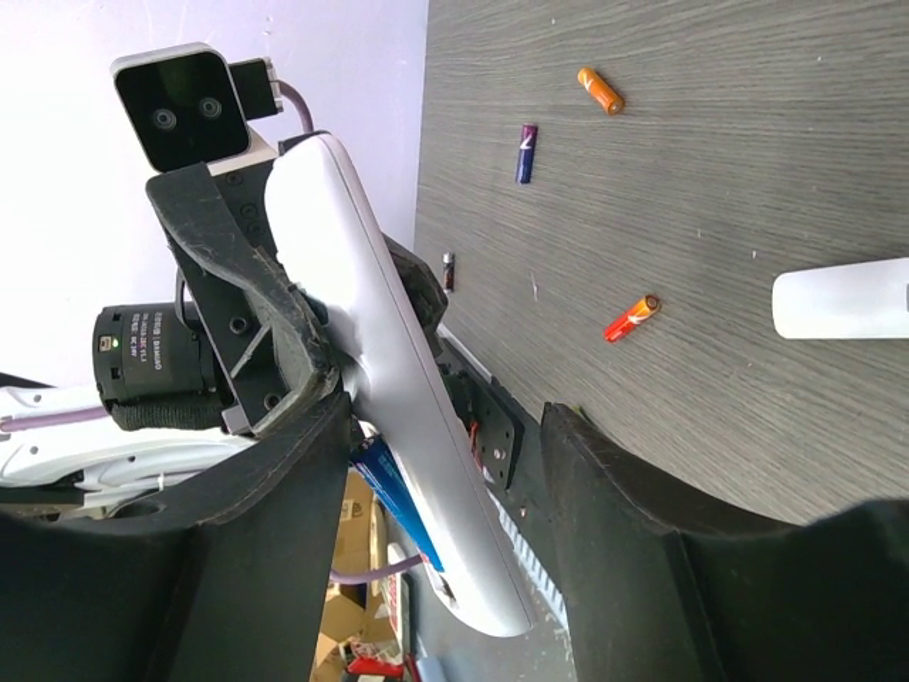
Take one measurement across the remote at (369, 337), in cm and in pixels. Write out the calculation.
Actual size: about 13.3 cm
Endpoints: (290, 150), (496, 635)
Apparent size = sqrt((496 - 290)^2 + (635 - 150)^2) = 527 px
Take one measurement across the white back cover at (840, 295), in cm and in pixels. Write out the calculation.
Actual size: about 2.7 cm
Endpoints: (840, 266), (840, 338)
Apparent size = 338 - 266 = 72 px
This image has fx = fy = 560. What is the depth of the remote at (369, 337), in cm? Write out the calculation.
Depth = focal length * actual size / apparent size = 560 * 13.3 / 527 = 14.1 cm
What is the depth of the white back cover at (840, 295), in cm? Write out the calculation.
Depth = focal length * actual size / apparent size = 560 * 2.7 / 72 = 21.0 cm
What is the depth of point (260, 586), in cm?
7.8
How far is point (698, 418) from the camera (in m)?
0.280
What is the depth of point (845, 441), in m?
0.211
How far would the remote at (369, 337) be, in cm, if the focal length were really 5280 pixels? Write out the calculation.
Depth = focal length * actual size / apparent size = 5280 * 13.3 / 527 = 133.3 cm
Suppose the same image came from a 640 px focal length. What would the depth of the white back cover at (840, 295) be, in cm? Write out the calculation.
Depth = focal length * actual size / apparent size = 640 * 2.7 / 72 = 24.0 cm
